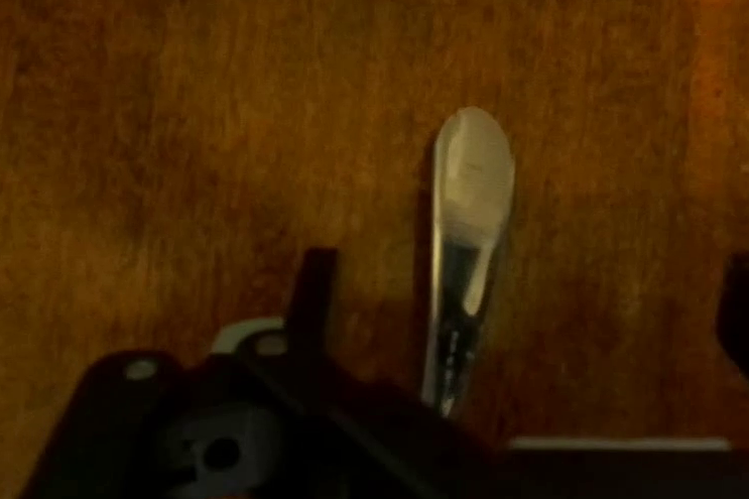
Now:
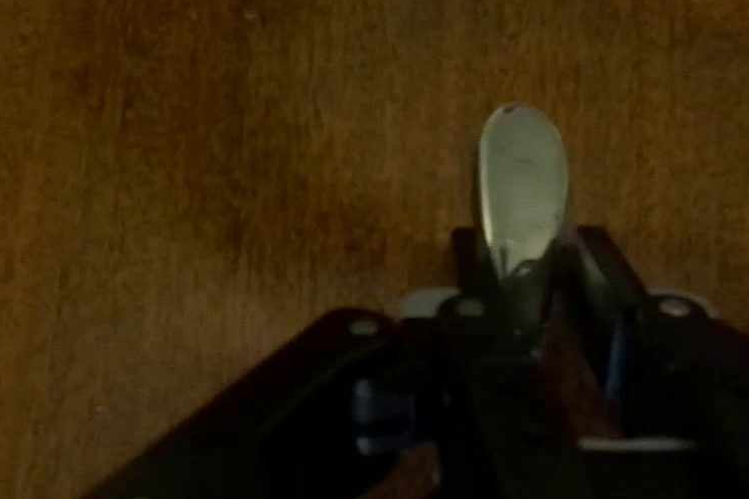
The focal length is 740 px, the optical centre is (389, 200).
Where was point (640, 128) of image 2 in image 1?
[550, 155]
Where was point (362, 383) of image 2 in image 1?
on the gripper
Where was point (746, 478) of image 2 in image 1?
on the gripper
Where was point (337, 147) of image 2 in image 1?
[252, 142]
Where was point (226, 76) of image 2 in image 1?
[137, 52]
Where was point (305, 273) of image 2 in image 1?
[209, 272]
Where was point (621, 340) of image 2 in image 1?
on the gripper
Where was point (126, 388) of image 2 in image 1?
[1, 383]
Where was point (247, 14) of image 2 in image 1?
out of view
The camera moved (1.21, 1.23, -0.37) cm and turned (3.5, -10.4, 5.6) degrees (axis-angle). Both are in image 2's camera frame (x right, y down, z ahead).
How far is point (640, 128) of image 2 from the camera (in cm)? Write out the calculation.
Same point in image 1: (550, 155)
Lens distortion: small
Without the rotation = (550, 155) rotated by (-3.5, 10.4, -5.6) degrees = (694, 176)
Disparity in x = 694 - 640 = 54 px
Pixels from centre = 694 - 389 = 305 px
Depth = (focal length * move right - pixels from centre * move ahead) / disparity = (740 * 1.21 - 305 * (-0.37)) / 54 = (895.4 - (-112.85)) / 54 = 1008.25 / 54 = 18.7 cm
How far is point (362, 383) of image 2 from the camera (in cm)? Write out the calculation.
Same point in image 1: it moves with the camera, so can't triangulate
Depth ≈ 11.2 cm
